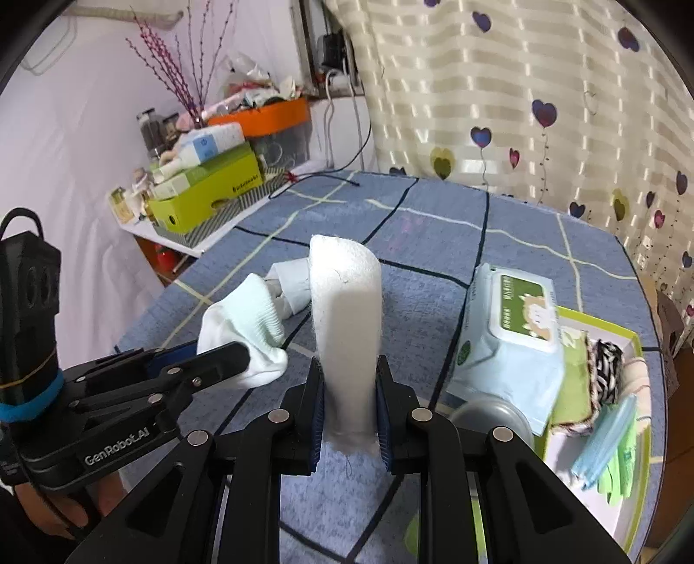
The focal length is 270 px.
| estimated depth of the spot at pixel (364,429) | 3.9 inches. |
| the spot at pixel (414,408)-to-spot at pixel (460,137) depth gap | 13.1 inches. |
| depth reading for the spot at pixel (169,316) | 11.8 inches. |
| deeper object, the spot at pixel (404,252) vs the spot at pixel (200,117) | The spot at pixel (200,117). |
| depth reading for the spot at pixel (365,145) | 23.3 inches. |
